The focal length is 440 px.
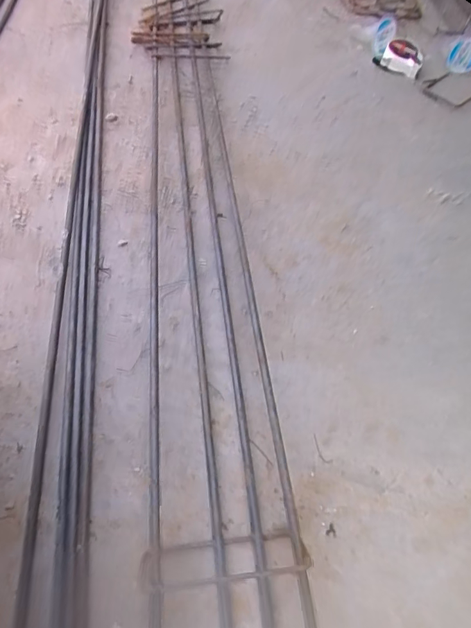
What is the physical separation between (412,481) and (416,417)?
74mm

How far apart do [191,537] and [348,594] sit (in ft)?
0.506

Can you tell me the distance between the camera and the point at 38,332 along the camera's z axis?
20.69 inches

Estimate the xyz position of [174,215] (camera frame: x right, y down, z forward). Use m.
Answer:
(-0.090, -0.145, 0.651)

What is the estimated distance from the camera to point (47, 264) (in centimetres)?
58.5

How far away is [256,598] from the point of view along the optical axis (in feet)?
1.311

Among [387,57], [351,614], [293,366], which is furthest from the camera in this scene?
[387,57]

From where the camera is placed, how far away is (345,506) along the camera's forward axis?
0.451 metres

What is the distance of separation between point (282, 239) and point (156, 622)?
47.2 cm

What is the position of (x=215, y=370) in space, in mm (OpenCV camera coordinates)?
(-24, 67, 525)

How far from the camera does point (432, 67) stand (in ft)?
2.720

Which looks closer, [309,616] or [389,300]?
[309,616]

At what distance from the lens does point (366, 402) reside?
51.1cm

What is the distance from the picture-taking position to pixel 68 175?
66.3 cm

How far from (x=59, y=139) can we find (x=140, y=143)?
123 millimetres

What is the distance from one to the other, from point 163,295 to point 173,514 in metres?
0.258

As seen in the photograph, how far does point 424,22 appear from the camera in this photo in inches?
35.98

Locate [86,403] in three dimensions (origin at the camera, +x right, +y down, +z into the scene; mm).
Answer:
(-160, 96, 474)

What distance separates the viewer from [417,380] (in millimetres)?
535

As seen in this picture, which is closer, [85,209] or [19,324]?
[19,324]

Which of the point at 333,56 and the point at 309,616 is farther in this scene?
the point at 333,56

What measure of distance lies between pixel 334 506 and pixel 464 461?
0.155m

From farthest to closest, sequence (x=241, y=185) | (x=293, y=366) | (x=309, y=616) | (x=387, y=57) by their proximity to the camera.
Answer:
(x=387, y=57) > (x=241, y=185) > (x=293, y=366) > (x=309, y=616)
